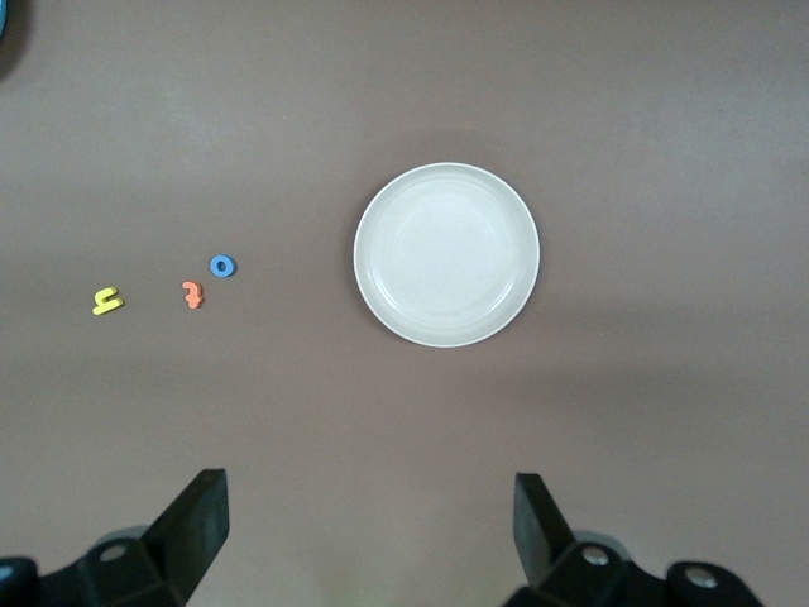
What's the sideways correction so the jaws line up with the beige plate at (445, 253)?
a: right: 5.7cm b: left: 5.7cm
a
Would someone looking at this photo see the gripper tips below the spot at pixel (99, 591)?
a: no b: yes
a
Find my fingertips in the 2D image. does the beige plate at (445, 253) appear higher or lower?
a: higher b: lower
a
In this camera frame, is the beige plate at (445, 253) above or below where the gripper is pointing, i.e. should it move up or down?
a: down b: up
b
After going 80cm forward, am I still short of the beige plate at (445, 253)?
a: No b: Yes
a
